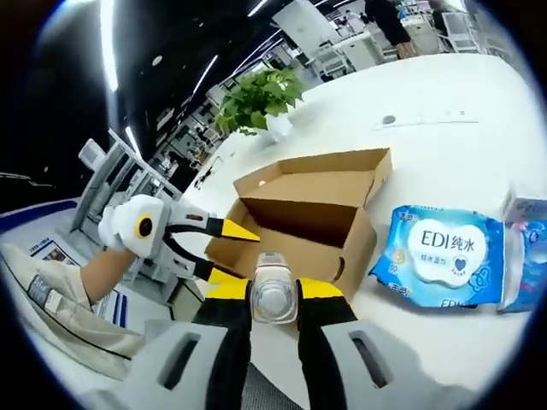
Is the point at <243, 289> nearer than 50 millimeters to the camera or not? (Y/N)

N.

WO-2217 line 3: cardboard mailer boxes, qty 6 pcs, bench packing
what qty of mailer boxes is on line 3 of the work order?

Line 3 lists 6 pcs.

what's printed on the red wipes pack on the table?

pack is blue, it says EDI

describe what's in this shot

A gripper holds a small clear-and-white item near a cardboard box on a white table, with a second gripper, wipes and a plant around it in an office-like room.

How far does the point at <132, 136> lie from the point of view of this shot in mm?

3431 millimeters.

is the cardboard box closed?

No, its lid is open.

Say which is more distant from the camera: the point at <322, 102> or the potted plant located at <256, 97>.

The point at <322, 102>.

